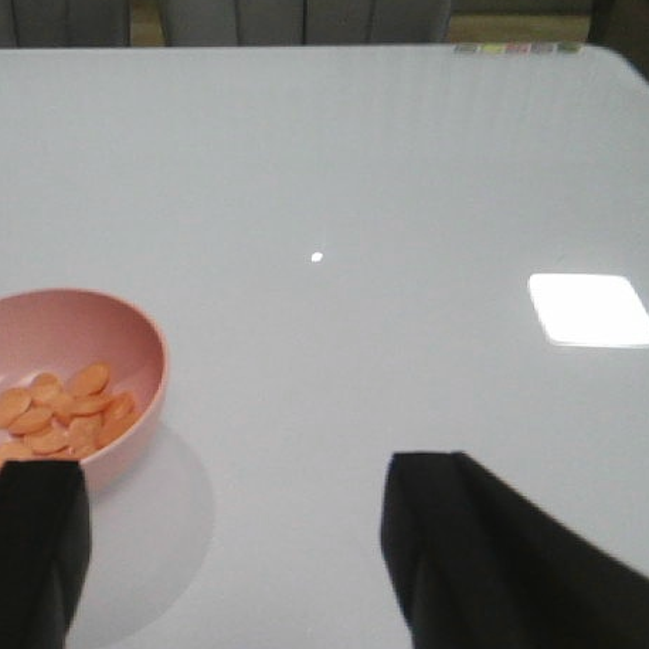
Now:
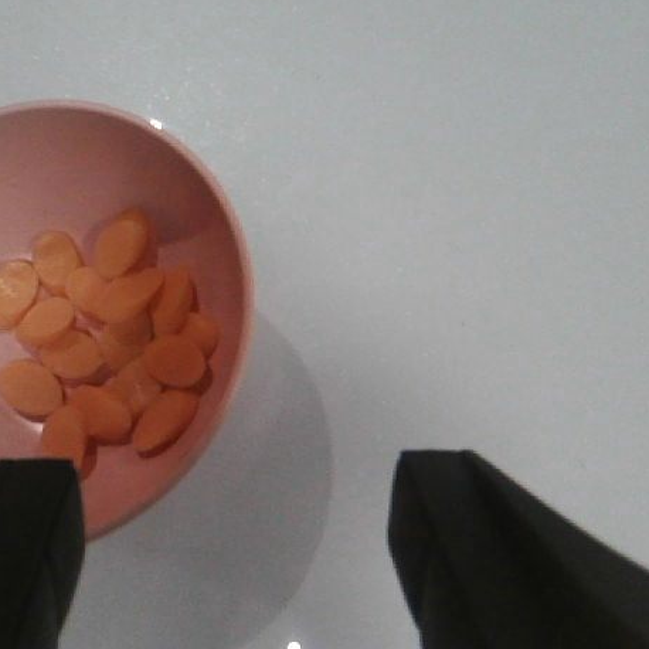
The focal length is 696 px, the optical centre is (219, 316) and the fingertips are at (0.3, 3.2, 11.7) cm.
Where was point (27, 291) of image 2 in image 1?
[22, 405]
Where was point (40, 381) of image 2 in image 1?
[21, 453]
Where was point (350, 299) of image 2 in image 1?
[234, 427]
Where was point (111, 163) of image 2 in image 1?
[93, 329]
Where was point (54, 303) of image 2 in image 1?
[39, 410]
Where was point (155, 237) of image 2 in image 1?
[112, 379]
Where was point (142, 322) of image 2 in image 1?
[96, 421]
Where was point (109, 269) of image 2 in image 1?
[79, 392]
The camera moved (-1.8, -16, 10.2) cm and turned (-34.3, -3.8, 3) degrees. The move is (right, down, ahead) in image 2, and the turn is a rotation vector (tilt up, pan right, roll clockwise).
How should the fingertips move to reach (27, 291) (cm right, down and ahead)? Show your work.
In image 1: (22, 405)
Lens distortion: small
Without the rotation = (22, 405) rotated by (34.3, 3.8, -3) degrees = (47, -26)
Disparity in y = -26 - 291 = -317 px
Pixels from centre = -26 - 316 = -342 px
Depth = (focal length * move down - pixels from centre * move ahead) / disparity = (696 * (-16) - (-342) * 10.2) / (-317) = (-11136 - (-3488.4)) / (-317) = -7647.6 / (-317) = 24.1 cm
Right of the camera = (x - centre x) * depth / focal length = (27 - 219) * 24.1 / 696 = -6.6 cm
Down from the camera = (y - centre y) * depth / focal length = (291 - 316) * 24.1 / 696 = -0.9 cm
From the fingertips = (right, down, depth) - fingertips = (-6.6, -0.9, 24.1) - (0.3, 3.2, 11.7) = (-6.9, -4.1, 12.4) cm
Between the fingers? no
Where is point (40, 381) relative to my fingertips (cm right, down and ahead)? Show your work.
In image 1: (21, 453)
Lens distortion: small
Without the rotation = (21, 453) rotated by (34.3, 3.8, -3) degrees = (57, 30)
Disparity in y = 30 - 381 = -351 px
Pixels from centre = 30 - 316 = -286 px
Depth = (focal length * move down - pixels from centre * move ahead) / disparity = (696 * (-16) - (-286) * 10.2) / (-351) = (-11136 - (-2917.2)) / (-351) = -8218.8 / (-351) = 23.4 cm
Right of the camera = (x - centre x) * depth / focal length = (40 - 219) * 23.4 / 696 = -6.0 cm
Down from the camera = (y - centre y) * depth / focal length = (381 - 316) * 23.4 / 696 = 2.2 cm
From the fingertips = (right, down, depth) - fingertips = (-6.0, 2.2, 23.4) - (0.3, 3.2, 11.7) = (-6.3, -1.0, 11.7) cm
Between the fingers? no
